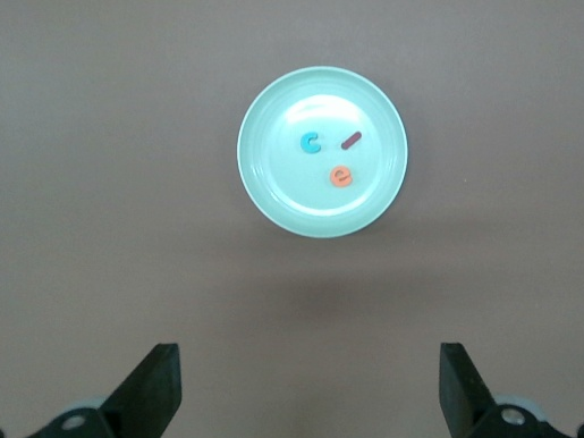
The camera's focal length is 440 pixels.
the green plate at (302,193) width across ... 0.20 metres
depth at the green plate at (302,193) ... 0.53 metres
